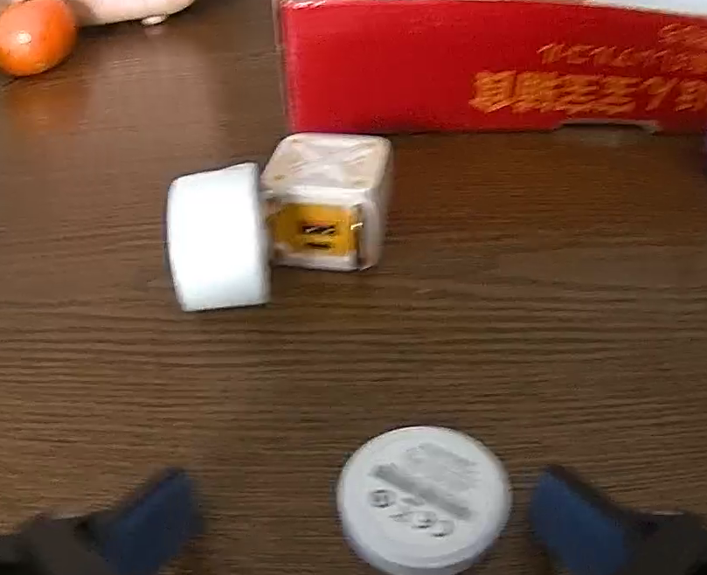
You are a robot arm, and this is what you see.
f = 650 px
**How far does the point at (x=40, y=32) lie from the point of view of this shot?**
About 0.385 metres.

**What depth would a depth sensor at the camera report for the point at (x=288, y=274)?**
About 0.228 metres.

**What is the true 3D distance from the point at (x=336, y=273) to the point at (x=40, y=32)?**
About 0.310 metres.

